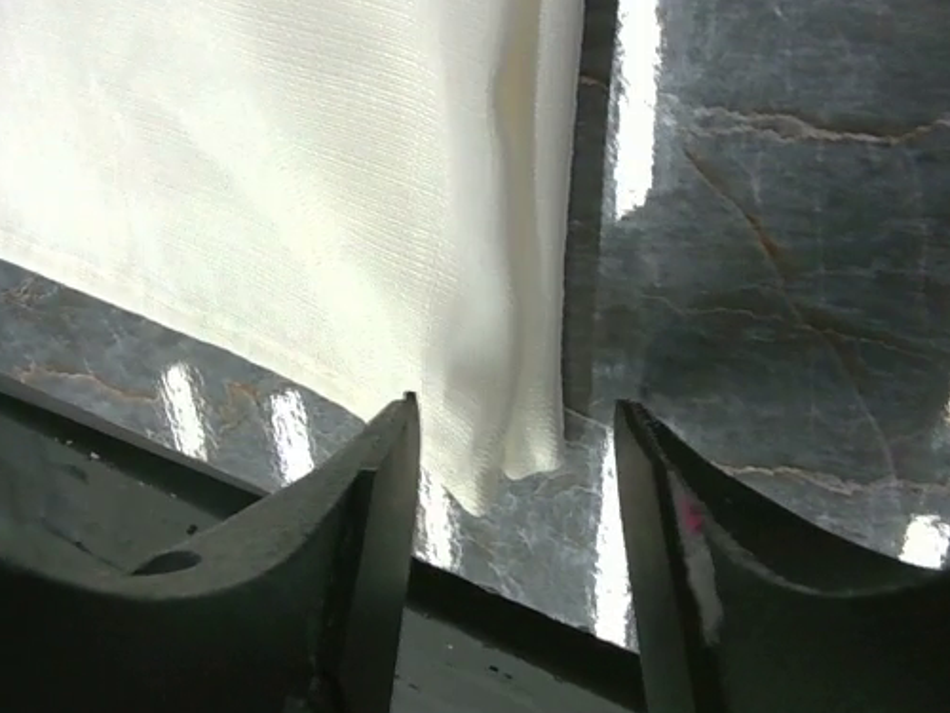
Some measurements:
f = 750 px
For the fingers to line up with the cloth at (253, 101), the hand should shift 6.0 centimeters to the left.
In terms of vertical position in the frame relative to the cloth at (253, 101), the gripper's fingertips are further down.
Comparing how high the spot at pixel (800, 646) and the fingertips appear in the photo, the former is lower.
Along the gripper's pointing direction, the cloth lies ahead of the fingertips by 6.6 centimeters.
